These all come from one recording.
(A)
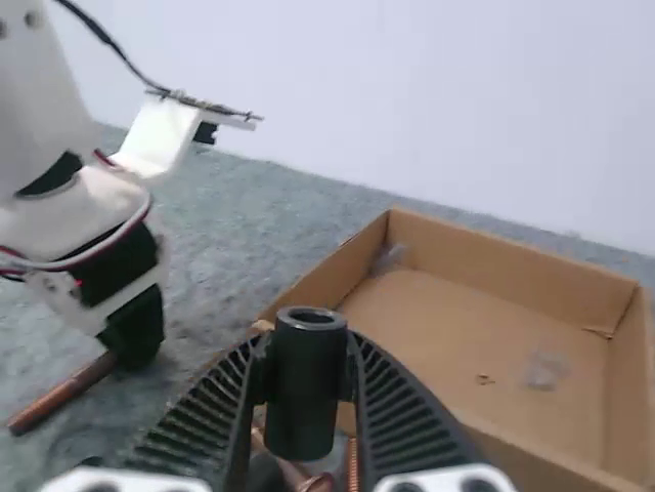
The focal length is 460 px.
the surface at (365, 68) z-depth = 38 centimetres
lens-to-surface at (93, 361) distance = 22 centimetres
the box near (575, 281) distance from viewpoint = 26 centimetres
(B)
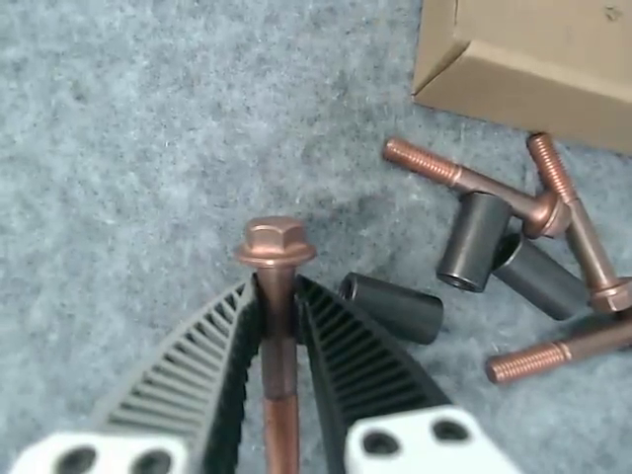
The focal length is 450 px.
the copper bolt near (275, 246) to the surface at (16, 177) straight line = 9 centimetres
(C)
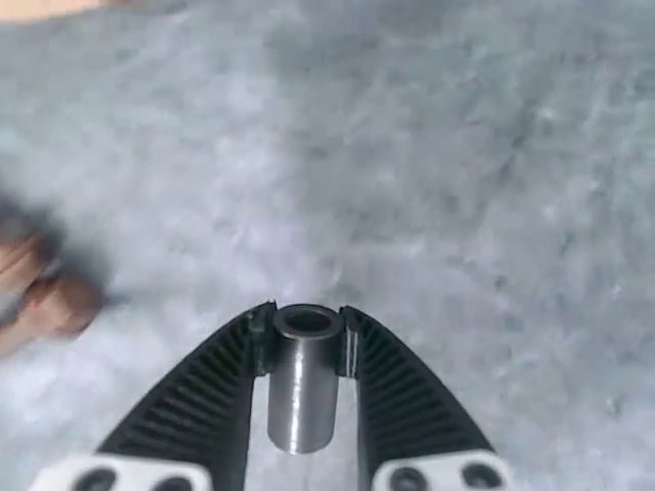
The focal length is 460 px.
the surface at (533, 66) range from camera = 11 centimetres
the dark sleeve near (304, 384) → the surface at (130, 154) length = 8 centimetres
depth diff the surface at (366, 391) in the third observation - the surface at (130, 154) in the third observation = -3 centimetres
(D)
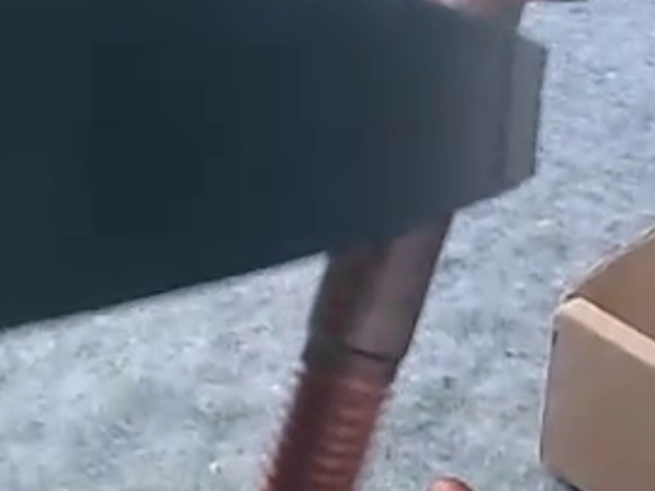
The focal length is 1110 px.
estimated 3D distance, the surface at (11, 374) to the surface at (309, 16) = 19 centimetres
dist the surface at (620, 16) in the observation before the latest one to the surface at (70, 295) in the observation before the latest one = 16 centimetres
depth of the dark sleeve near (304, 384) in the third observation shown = 11 centimetres
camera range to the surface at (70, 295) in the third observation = 14 centimetres
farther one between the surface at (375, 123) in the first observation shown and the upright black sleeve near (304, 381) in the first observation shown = The surface at (375, 123) in the first observation shown
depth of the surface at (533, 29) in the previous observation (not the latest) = 11 centimetres
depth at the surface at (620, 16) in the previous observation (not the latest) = 11 centimetres
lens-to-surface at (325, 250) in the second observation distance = 16 centimetres
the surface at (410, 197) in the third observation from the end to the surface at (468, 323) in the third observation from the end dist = 5 centimetres
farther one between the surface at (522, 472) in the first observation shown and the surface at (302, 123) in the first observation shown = The surface at (302, 123) in the first observation shown
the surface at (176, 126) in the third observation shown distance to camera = 12 centimetres
